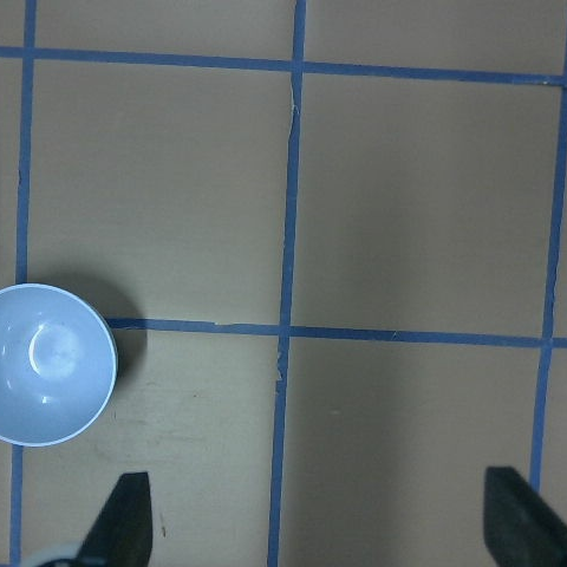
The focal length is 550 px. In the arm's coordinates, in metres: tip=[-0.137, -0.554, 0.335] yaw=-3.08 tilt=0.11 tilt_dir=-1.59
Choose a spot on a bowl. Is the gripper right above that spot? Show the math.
Bowl: pixel (33, 357)
Going straight down, the gripper lands at: (284, 347)
Gap right in the image ~ -0.230 m
Gap up in the image ~ -0.005 m
Image right, in the arm's axes = (cos(yaw), sin(yaw)) = (cos(-3.08), sin(-3.08)) = (-0.998, -0.062)
Image up, in the arm's axes = (-sin(yaw), cos(yaw)) = (0.062, -0.998)
Move = gap right * image right + gap up * image up = -0.230 * (-0.998, -0.062) + (-0.005) * (0.062, -0.998) = (0.229, 0.019) m
Target = tip + move = (-0.137, -0.554) + (0.229, 0.019) = (0.092, -0.535) m
Length of the move = sqrt(0.229**2 + 0.019**2) = 0.230 m
Lined up (within 0.02 m)? 0.230 >= 0.02, so no
